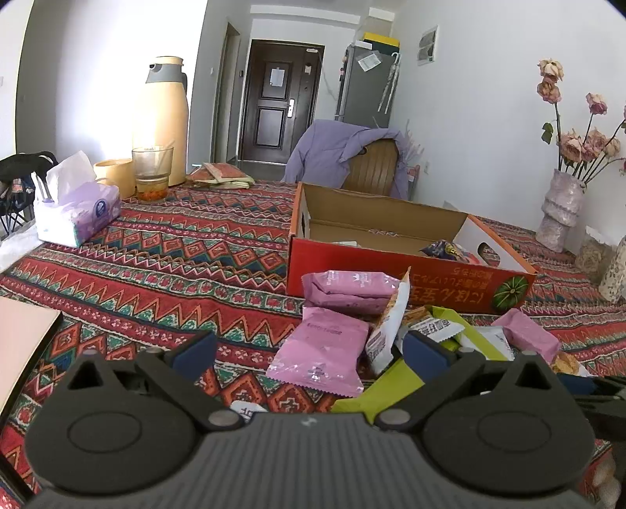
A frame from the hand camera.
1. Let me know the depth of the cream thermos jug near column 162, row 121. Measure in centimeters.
That's 54 cm.
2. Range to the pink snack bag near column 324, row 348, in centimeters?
23 cm.
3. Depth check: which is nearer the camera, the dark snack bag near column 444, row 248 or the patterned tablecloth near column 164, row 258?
The patterned tablecloth.
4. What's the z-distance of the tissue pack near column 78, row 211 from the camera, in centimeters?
31 cm, roughly.
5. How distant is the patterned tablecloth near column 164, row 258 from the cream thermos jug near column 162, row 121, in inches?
Around 15 in.
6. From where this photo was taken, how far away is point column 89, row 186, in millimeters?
I'd say 358 mm.
